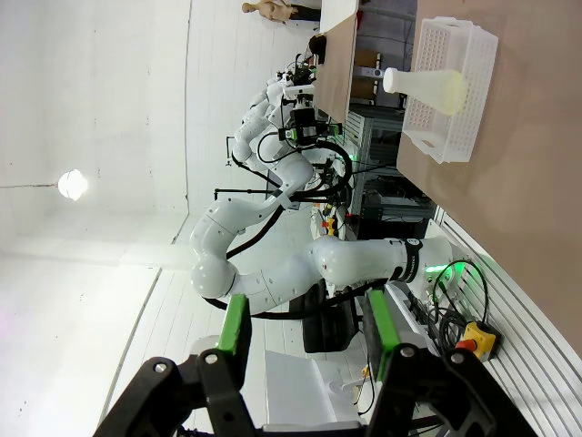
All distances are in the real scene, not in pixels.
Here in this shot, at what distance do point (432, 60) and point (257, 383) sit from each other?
2171 mm

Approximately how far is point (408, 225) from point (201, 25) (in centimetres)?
315.9

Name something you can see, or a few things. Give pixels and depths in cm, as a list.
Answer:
- flask (428,84): 55.0 cm

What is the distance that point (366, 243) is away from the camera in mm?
861

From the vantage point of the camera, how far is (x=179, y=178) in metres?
4.10

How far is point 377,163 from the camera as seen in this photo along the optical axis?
1.93 meters

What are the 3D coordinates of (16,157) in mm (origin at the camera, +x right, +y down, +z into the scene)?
(-3610, -853, 3159)

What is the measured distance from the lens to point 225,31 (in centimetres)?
336.5

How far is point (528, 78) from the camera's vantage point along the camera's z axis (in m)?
0.41

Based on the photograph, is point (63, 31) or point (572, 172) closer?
point (572, 172)

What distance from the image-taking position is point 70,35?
297.7 cm

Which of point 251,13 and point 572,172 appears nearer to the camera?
point 572,172

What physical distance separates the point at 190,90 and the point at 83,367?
10.399 feet

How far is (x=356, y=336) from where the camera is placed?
274.5 cm

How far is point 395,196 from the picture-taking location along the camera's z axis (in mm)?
2463

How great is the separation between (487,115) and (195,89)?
12.215 ft

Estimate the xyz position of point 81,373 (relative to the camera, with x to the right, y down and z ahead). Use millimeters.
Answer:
(-1585, 1132, 1925)

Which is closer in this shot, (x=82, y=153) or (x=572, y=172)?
(x=572, y=172)
